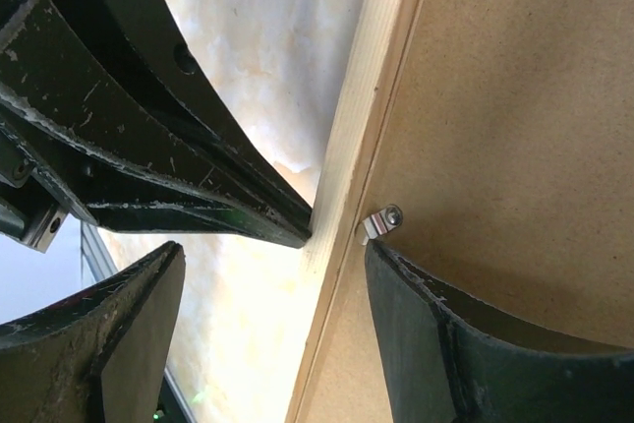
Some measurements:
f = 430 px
Q: The small metal clip near (382, 221) right of the gripper? Reply YES or NO.
A: YES
Q: Along the approach direction, how far must the gripper still advance to reach the small metal clip near (382, 221) in mm?
A: 6
Q: Give the distance from the end effector fingertips to the brown backing board near (539, 162). Answer in mm.
A: 85
